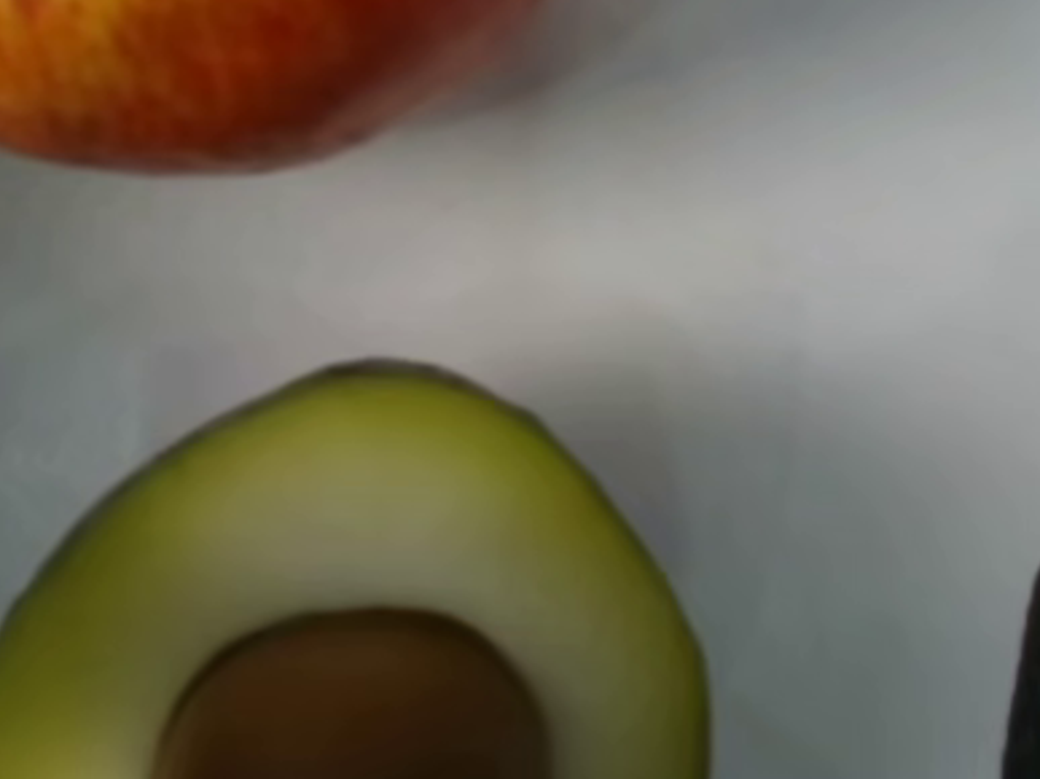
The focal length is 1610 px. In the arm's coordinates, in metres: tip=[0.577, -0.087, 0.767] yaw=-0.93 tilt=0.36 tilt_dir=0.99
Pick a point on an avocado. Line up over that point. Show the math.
Avocado: pixel (337, 619)
Going straight down, the gripper lands at: (391, 572)
Gap right in the image ≈ -0.004 m
Gap up in the image ≈ -0.003 m
Image right, in the arm's axes = (cos(yaw), sin(yaw)) = (cos(-0.93), sin(-0.93)) = (0.598, -0.802)
Image up, in the arm's axes = (-sin(yaw), cos(yaw)) = (0.802, 0.598)
Move = gap right · image right + gap up · image up = -0.004 · (0.598, -0.802) + (-0.003) · (0.802, 0.598) = (-0.005, 0.001) m
Target = tip + move = (0.577, -0.087) + (-0.005, 0.001) = (0.572, -0.086) m
Length of the move = √((-0.005)² + 0.001²) = 0.005 m
Lined up before the move (within 0.02 m)? 0.005 < 0.02, so yes
